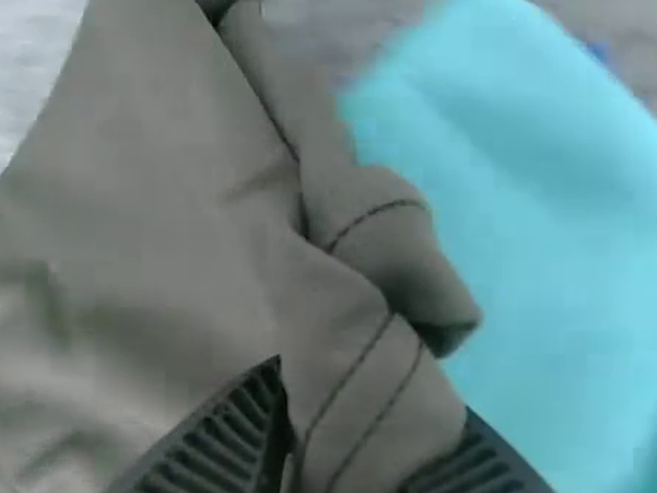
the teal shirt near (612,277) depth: 164 millimeters
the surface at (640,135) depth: 160 millimeters
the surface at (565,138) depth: 165 millimeters
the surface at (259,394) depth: 117 millimeters
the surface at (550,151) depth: 166 millimeters
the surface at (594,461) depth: 164 millimeters
